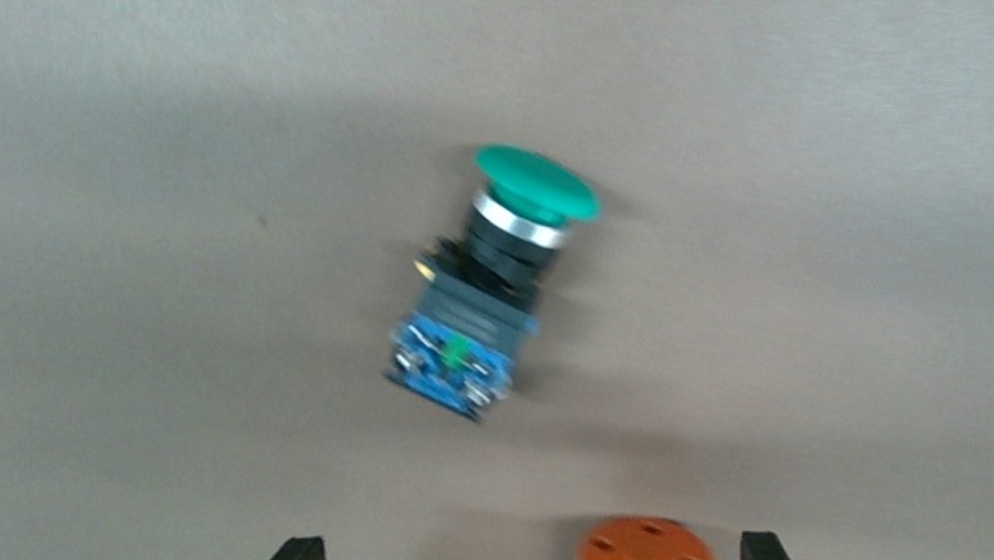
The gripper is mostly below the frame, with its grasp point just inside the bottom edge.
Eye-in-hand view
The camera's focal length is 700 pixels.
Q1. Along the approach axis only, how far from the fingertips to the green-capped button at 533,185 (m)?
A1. 0.038 m

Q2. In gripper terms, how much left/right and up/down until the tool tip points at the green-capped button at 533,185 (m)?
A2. Left by 0.003 m; up by 0.087 m

